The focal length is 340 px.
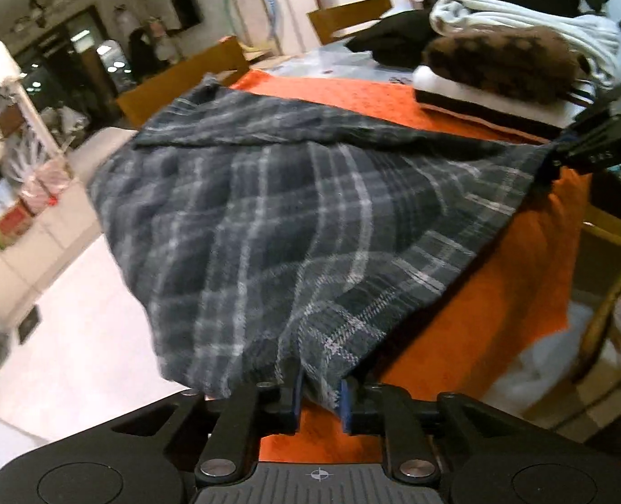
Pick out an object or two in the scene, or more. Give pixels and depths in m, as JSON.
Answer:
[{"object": "orange-covered table", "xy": [481, 300], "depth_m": 0.200}, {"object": "dark grey plaid garment", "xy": [256, 210], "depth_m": 0.325}]

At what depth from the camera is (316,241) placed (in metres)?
0.28

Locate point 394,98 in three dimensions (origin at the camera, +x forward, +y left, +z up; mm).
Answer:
(487, -130, 247)

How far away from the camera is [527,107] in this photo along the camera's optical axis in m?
0.30

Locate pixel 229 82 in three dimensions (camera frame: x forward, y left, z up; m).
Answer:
(0.917, 0.243, 0.519)

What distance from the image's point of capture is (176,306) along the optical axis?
0.27 metres

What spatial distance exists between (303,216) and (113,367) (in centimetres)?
139.4

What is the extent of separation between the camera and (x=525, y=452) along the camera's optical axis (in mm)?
53

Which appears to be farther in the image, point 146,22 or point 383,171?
point 146,22

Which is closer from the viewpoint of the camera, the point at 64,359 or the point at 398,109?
the point at 398,109

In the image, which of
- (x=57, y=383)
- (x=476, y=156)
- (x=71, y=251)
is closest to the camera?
(x=476, y=156)

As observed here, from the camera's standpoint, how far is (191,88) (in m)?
0.85

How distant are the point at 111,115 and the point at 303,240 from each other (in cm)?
543.4

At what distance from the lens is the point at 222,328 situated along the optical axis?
0.810 feet

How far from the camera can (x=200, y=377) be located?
9.06 inches

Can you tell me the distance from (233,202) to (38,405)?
5.845 ft

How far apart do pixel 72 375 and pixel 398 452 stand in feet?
5.84

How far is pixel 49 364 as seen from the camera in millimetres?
1370
